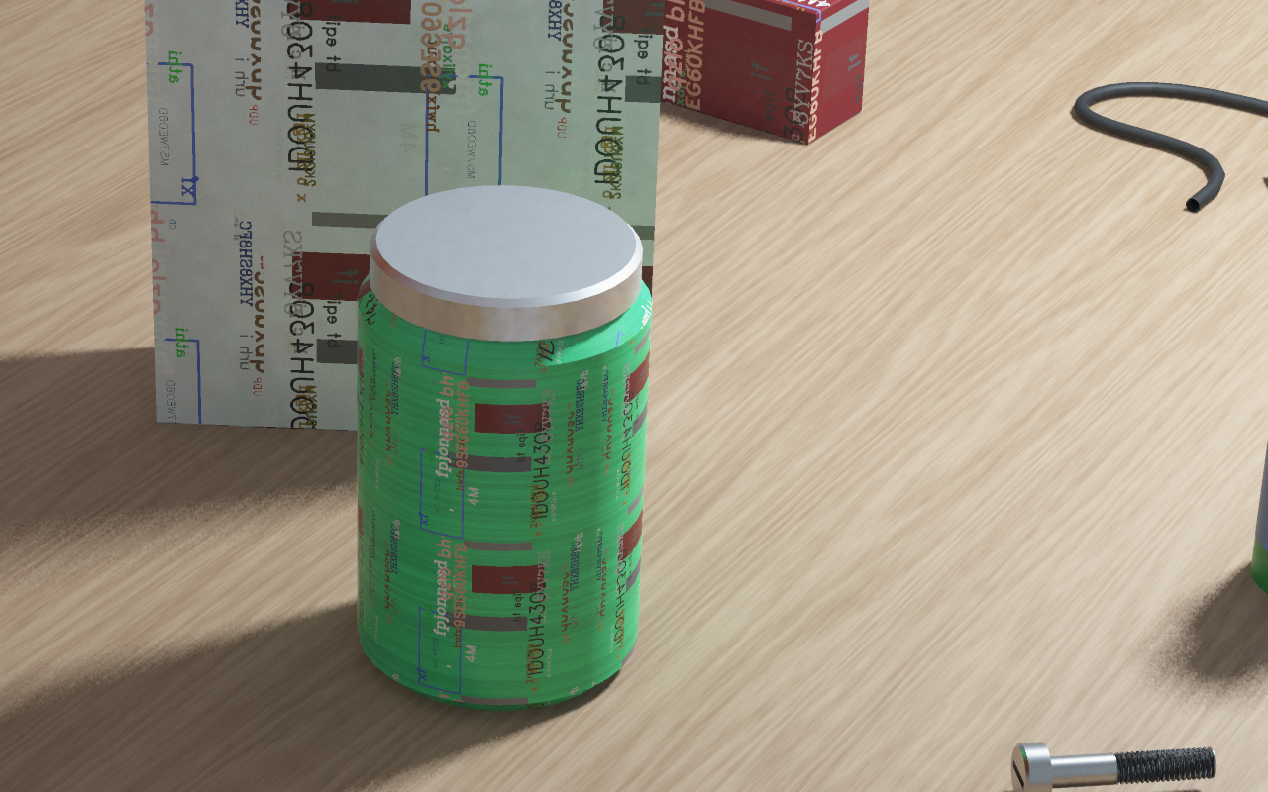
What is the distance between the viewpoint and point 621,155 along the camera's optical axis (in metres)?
1.234

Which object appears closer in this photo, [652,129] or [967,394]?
[652,129]

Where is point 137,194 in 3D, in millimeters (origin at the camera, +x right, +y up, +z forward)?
(-198, 80, 1453)

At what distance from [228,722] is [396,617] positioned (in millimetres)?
61

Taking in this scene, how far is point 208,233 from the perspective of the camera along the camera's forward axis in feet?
4.103

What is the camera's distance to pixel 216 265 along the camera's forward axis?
49.46 inches

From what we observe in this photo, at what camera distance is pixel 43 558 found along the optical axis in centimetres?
120.2

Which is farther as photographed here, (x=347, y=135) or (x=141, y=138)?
(x=141, y=138)

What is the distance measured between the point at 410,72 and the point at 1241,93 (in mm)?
498

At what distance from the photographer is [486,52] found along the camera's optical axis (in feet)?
3.993

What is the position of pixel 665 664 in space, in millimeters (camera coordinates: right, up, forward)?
(10, -86, 1159)

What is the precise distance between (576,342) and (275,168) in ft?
0.667

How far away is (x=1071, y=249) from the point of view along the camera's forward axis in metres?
1.439

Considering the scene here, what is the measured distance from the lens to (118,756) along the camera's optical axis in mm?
1102

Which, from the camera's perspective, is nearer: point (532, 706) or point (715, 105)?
point (532, 706)

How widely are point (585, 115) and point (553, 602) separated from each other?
0.644 ft

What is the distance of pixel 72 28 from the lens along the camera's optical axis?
1.601 metres

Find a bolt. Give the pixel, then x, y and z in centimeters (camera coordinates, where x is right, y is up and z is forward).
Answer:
(1106, 767), at (14.2, -11.2, 109.3)
